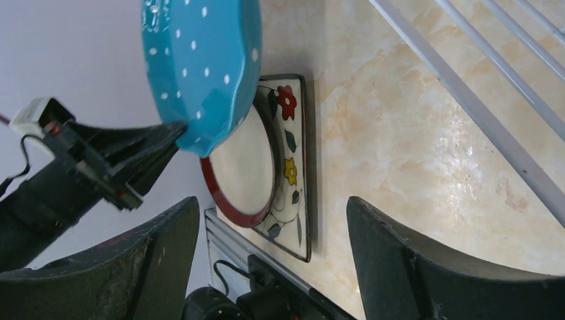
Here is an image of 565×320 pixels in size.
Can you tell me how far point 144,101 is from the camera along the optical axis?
587 mm

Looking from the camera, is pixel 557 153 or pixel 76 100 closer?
pixel 557 153

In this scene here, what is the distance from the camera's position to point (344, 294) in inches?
13.52

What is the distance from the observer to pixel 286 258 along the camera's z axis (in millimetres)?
435

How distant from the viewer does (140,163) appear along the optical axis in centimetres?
29.0

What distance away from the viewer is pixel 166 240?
10.3cm

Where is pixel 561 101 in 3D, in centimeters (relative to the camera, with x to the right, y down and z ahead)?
(14.9, -3.1, 16.5)

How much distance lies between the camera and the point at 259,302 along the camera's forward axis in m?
0.411

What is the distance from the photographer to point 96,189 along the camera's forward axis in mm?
279

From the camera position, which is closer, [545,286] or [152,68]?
[545,286]

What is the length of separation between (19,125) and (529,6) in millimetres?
429

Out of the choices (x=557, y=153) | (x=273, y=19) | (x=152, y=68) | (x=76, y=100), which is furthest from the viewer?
(x=76, y=100)

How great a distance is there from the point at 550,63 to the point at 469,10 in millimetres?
57

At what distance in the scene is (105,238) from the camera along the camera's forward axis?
0.587m

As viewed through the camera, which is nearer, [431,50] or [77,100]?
[431,50]

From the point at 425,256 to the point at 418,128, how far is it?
0.178m

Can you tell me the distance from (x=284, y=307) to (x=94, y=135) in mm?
312

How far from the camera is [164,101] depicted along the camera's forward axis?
0.329m

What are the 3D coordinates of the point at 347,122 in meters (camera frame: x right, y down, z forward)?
(0.061, -0.036, 0.297)

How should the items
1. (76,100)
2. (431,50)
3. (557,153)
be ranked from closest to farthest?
(557,153) → (431,50) → (76,100)

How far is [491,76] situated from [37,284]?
0.756 ft

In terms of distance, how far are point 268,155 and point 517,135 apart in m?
0.256

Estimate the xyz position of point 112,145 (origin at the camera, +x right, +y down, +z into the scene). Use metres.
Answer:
(-0.167, -0.014, 0.305)
